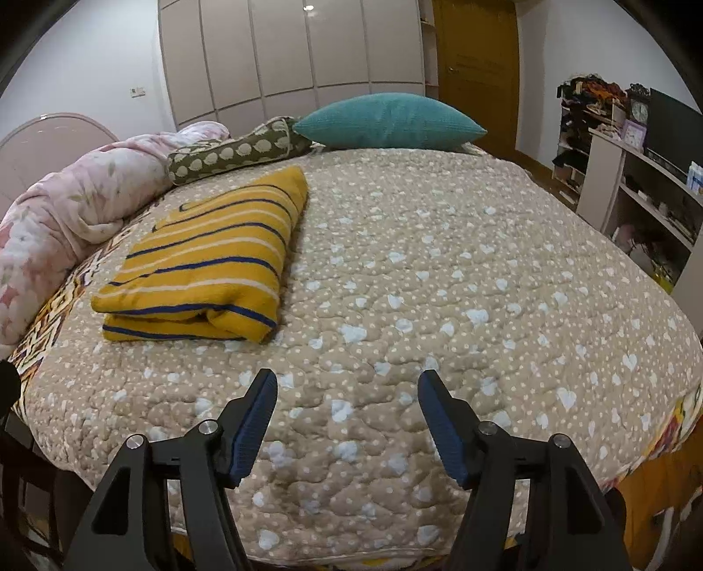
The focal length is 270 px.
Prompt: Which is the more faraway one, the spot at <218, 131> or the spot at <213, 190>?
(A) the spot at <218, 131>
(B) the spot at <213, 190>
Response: A

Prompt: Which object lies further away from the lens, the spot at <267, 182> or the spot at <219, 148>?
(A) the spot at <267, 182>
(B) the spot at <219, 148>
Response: B

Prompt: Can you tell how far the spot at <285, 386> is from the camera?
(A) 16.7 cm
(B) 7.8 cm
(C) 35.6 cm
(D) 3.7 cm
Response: A

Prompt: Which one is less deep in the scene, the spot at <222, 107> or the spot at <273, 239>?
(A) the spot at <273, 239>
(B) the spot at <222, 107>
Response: A

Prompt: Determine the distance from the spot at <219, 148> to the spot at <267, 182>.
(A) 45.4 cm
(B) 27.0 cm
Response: A

